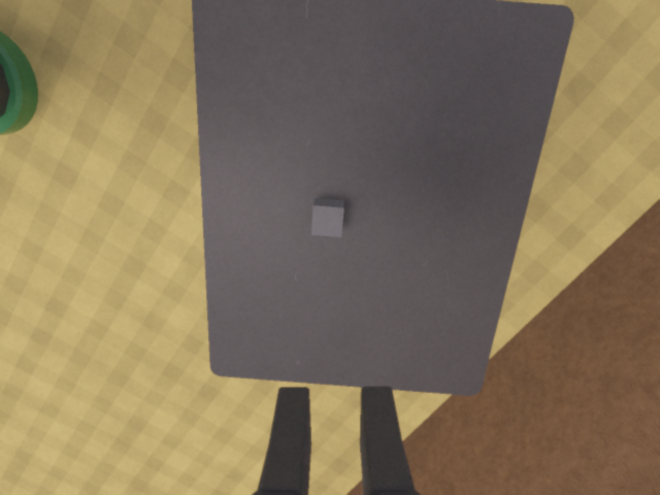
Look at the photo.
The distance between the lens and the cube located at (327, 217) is 0.34 metres.
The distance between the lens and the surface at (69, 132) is 0.35 metres.
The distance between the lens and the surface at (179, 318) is 0.42 metres.
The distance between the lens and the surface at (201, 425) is 0.47 metres.
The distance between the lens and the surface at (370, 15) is 0.31 metres.
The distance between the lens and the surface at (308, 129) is 0.34 metres.
